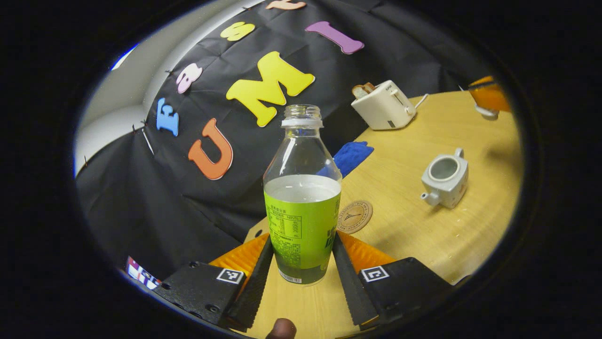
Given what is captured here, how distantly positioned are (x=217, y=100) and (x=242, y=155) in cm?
33.6

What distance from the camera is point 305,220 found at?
9.3 cm

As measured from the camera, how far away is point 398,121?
0.367 meters

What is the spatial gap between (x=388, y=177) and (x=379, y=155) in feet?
0.418

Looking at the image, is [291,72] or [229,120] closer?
[291,72]

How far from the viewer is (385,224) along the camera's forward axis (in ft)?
0.719

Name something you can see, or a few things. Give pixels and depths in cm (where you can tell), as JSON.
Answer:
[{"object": "white lid", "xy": [486, 112]}, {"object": "clear water bottle", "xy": [302, 207]}, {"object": "round cork coaster", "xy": [354, 215], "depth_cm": 29.3}, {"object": "white teapot", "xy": [445, 180]}]

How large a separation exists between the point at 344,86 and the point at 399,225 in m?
0.585

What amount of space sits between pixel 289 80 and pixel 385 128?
0.433m

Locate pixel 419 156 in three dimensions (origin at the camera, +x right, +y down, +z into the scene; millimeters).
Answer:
(288, -41, 274)

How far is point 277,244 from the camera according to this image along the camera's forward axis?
0.355 ft

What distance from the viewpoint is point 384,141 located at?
0.445m

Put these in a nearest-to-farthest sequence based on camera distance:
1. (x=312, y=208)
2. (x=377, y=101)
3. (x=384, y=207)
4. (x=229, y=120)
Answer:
(x=312, y=208) → (x=384, y=207) → (x=377, y=101) → (x=229, y=120)

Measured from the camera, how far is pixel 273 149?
1.971ft

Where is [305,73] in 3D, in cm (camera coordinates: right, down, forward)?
(2.2, -45.9, 48.6)

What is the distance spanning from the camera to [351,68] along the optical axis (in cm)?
46.4

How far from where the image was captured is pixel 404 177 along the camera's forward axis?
27.4 cm

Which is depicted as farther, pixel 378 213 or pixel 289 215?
pixel 378 213
